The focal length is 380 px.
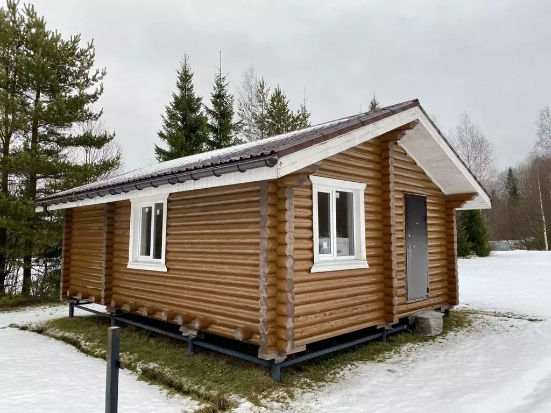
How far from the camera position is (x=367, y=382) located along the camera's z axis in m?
5.05

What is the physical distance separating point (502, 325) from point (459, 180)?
3327mm

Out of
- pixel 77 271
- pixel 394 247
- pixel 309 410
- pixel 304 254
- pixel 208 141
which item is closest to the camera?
pixel 309 410

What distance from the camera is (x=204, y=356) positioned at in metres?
5.96

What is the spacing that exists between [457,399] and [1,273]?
45.7 feet

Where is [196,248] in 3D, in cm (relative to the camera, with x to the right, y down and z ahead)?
(-130, 68, 620)

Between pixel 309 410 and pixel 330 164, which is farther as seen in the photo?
pixel 330 164

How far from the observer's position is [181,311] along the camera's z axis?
6398mm

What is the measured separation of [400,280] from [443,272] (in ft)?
7.13

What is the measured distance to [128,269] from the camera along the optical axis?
7.71 m

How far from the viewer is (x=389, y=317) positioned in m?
6.58

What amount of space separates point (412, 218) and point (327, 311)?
320 centimetres

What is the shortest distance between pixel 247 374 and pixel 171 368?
1.26 m

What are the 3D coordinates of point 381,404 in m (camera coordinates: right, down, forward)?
(1.23, 2.29, 4.38)

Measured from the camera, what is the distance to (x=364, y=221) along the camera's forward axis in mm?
6270

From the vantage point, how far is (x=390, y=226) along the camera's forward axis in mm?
6621

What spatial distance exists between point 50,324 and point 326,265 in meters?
7.50

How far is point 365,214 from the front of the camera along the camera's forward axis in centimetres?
643

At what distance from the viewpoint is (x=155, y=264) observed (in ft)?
23.1

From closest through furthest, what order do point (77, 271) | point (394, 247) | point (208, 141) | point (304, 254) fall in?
point (304, 254), point (394, 247), point (77, 271), point (208, 141)

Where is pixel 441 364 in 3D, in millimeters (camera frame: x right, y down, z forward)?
(2539, 2415, 5785)

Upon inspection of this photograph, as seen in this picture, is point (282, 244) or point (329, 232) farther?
point (329, 232)
